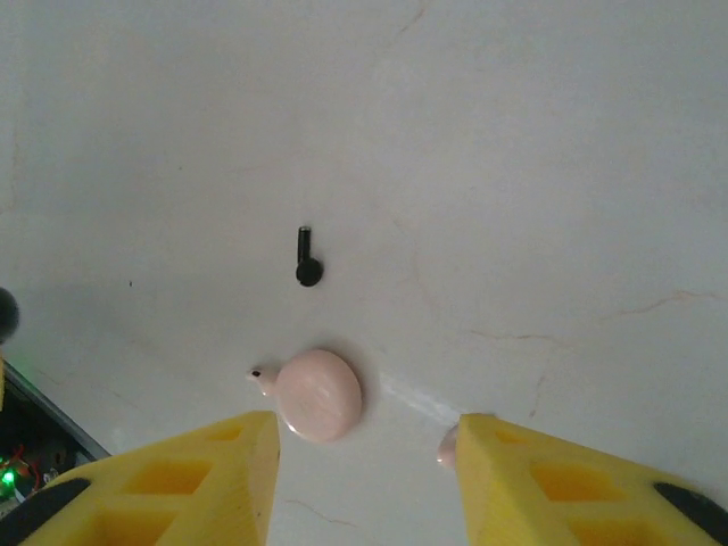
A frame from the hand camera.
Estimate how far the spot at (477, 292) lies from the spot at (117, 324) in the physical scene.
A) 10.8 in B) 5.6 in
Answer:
A) 10.8 in
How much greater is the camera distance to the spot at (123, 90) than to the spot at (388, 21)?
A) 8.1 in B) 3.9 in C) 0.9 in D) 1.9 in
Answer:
B) 3.9 in
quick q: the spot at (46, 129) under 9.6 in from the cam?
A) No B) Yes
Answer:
A) No
